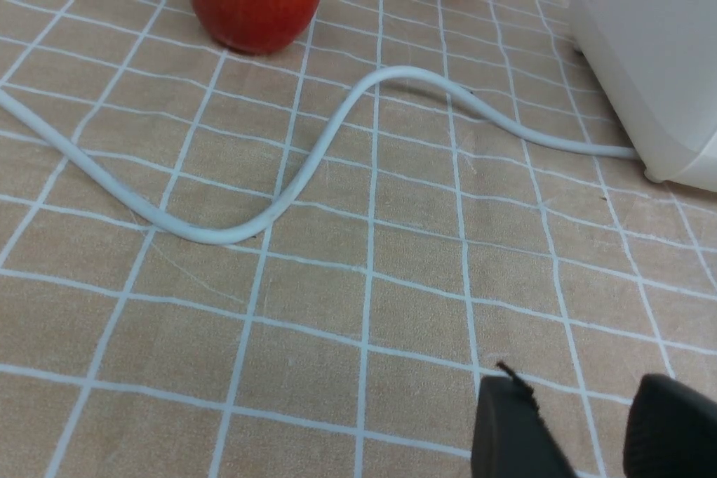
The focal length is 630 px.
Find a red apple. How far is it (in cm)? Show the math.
Location: (255, 25)
Edge pixels: (203, 27), (306, 27)
Apparent size = 306 - 203 = 103 px
Real size: about 5.9 cm
Distance = focal length * real size / apparent size = 630 * 5.9 / 103 = 36.1 cm
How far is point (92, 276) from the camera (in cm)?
22.9
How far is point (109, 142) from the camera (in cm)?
28.1
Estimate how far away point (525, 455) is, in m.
0.086
